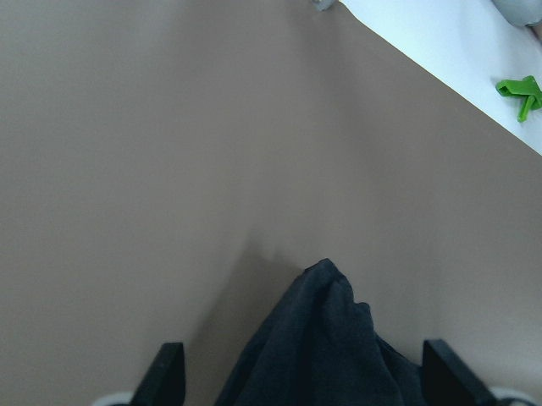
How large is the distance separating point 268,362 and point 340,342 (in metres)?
0.060

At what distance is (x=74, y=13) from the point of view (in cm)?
28.1

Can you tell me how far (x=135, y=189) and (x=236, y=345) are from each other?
12.1 centimetres

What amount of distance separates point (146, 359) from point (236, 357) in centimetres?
5.8

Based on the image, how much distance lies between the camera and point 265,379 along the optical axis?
248mm

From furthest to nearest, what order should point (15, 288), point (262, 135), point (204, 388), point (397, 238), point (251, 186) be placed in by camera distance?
1. point (397, 238)
2. point (262, 135)
3. point (251, 186)
4. point (204, 388)
5. point (15, 288)

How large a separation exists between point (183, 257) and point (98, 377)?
0.083 m

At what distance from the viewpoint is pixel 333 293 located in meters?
0.300

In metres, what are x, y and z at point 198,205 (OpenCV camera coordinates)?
(-0.051, 0.000, 0.279)

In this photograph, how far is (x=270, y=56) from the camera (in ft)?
1.232

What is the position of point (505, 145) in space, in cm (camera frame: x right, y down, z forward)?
(33.0, -8.4, 55.6)

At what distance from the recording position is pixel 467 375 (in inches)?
4.59

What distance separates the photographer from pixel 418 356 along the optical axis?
0.346 metres

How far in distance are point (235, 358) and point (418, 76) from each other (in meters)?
0.409

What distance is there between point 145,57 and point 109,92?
47mm

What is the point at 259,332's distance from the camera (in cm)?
27.1

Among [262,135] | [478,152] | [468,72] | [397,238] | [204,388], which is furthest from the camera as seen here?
[468,72]

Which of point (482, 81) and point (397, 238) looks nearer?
point (397, 238)

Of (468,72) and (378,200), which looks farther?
(468,72)

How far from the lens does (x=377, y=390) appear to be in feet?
0.903

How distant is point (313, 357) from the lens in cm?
27.6

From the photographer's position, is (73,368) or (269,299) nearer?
(73,368)

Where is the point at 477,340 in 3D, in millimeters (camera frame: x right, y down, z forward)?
(209, 138, 399)
